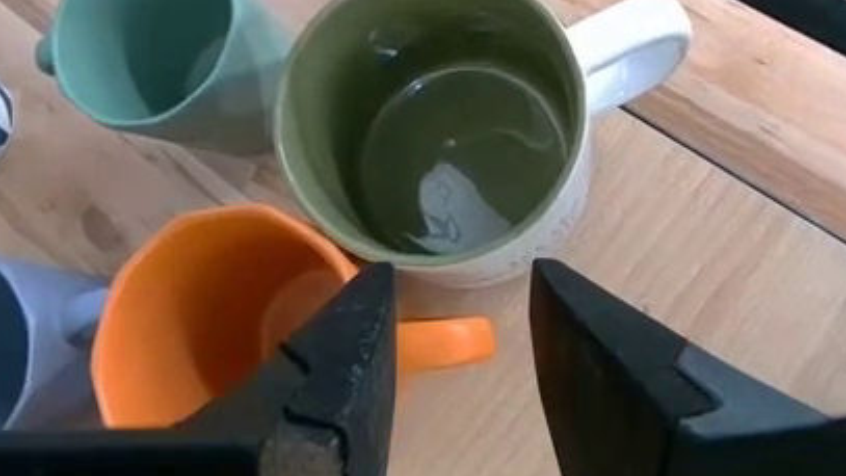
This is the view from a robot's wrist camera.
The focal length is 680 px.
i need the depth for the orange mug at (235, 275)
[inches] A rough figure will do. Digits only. 10
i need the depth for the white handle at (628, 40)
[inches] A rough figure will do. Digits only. 8
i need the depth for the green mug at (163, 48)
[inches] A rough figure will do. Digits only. 14
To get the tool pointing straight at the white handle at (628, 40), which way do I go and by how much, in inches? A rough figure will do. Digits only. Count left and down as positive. -2, -1
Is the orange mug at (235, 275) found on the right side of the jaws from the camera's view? no
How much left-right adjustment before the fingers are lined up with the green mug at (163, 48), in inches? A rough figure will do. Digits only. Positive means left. 5
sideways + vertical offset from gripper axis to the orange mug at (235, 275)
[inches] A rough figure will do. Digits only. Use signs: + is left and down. 3, 3
